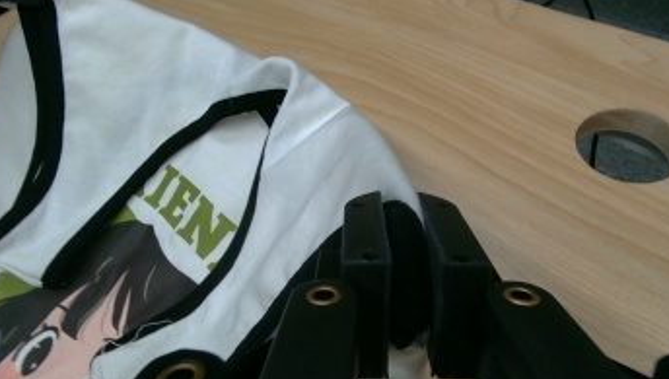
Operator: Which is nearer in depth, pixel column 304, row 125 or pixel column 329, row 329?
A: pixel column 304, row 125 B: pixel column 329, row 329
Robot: B: pixel column 329, row 329
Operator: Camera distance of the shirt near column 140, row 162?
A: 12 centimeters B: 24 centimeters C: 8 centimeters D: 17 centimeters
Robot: B: 24 centimeters
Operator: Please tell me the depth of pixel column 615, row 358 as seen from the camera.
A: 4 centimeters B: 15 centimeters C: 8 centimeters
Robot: B: 15 centimeters
